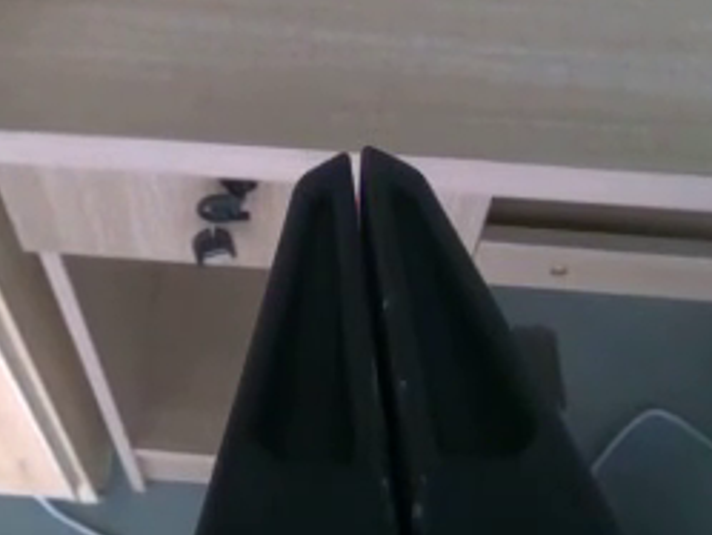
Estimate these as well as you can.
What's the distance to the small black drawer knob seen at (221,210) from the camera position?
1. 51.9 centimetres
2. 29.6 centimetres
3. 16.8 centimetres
1. 51.9 centimetres
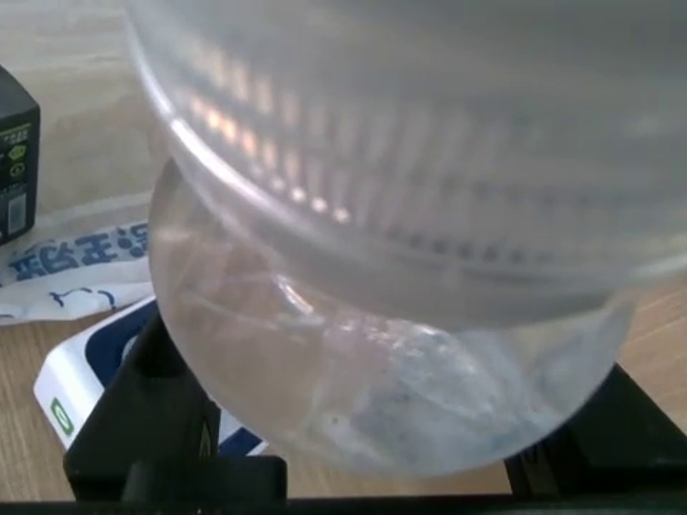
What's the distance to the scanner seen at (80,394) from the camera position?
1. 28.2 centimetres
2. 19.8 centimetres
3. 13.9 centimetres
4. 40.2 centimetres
2. 19.8 centimetres
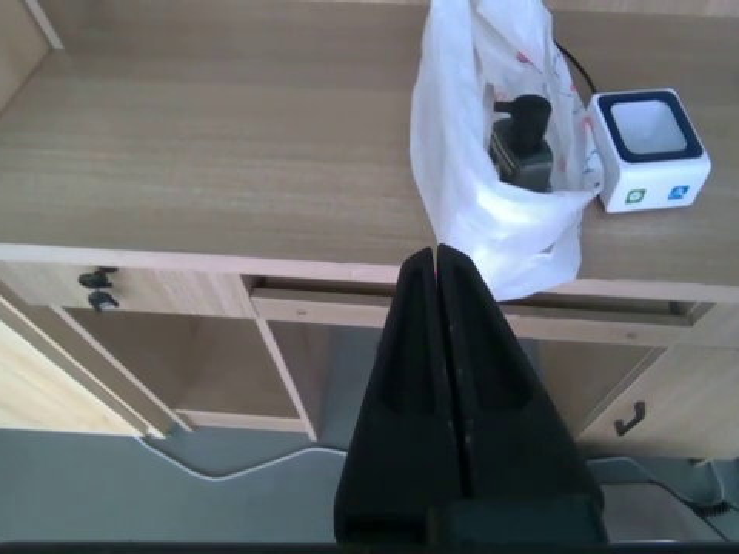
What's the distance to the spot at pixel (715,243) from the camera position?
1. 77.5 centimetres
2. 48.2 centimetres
2. 48.2 centimetres
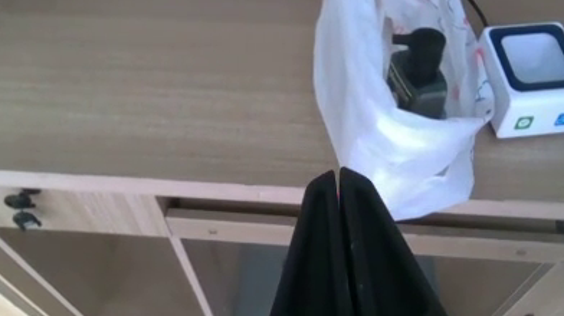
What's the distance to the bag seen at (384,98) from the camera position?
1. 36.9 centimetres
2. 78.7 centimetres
1. 36.9 centimetres
